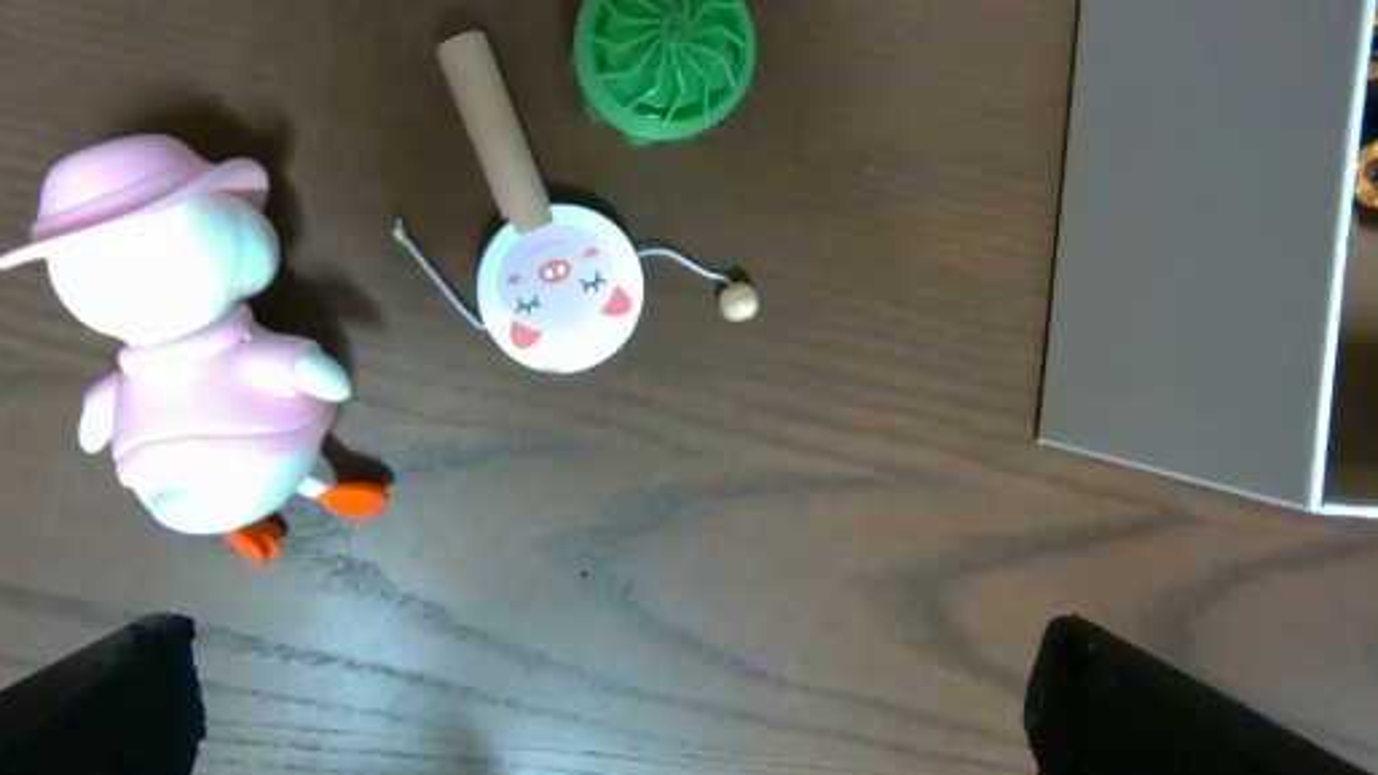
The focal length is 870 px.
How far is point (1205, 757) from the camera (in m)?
0.068
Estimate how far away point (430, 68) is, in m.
0.259
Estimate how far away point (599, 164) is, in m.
0.268
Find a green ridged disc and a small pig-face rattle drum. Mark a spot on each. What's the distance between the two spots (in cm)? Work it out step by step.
Green ridged disc: pixel (666, 44), depth ≈ 23.9 cm
Small pig-face rattle drum: pixel (564, 288), depth ≈ 25.8 cm
Offset in the image plane ≈ 7.2 cm
Depth offset = 25.8 - 23.9 = 1.9 cm
Total distance = sqrt(offset in the image plane^2 + depth offset^2) = sqrt(7.2^2 + 1.9^2) = 7.4 cm
